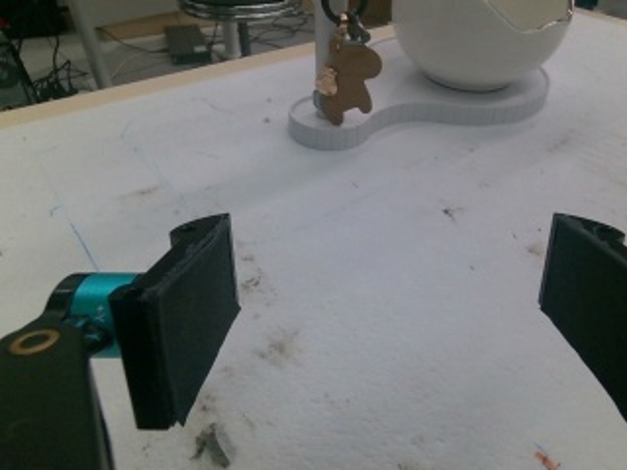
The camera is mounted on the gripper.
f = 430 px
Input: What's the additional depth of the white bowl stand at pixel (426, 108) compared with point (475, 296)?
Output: Something like 12.2 centimeters.
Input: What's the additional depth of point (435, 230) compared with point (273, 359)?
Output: Something like 5.7 centimeters.
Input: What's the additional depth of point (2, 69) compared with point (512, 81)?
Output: Something like 99.5 centimeters.
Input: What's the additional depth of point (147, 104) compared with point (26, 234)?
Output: Something like 11.0 centimeters.
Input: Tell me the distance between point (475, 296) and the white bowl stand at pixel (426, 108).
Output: My estimate is 17.6 centimeters.
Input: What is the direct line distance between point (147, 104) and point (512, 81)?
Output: Estimated: 28.5 centimeters.
